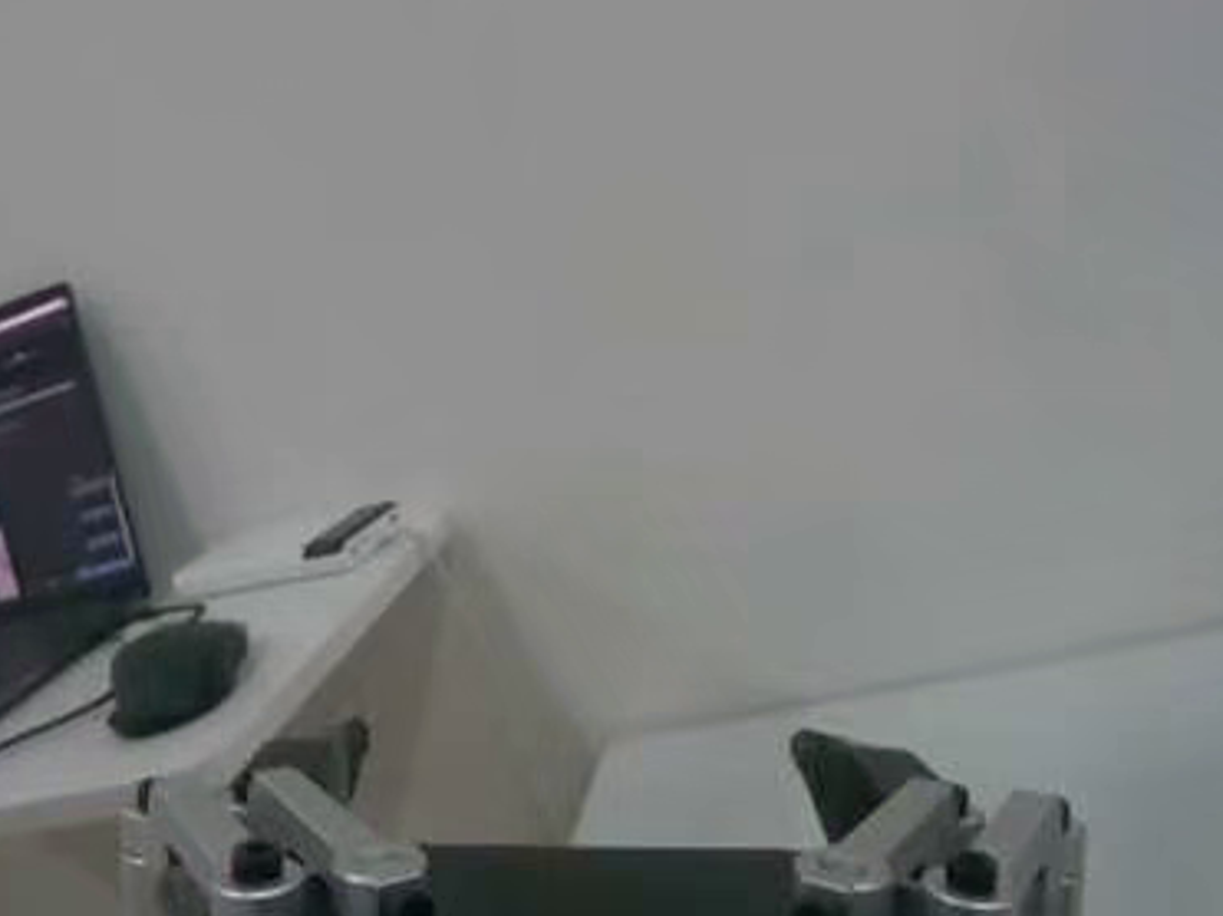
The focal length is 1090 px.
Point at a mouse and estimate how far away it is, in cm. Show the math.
Pixel: (176, 667)
Edges: (113, 689), (239, 664)
Apparent span = sqrt((239 - 113)**2 + (689 - 664)**2) = 128 px
Real span ~ 6.5 cm
Distance = focal length * real span / apparent span = 1090 * 6.5 / 128 = 55.4 cm
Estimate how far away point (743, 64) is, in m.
0.679
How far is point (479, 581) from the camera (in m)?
0.820
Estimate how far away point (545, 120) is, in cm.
71.9
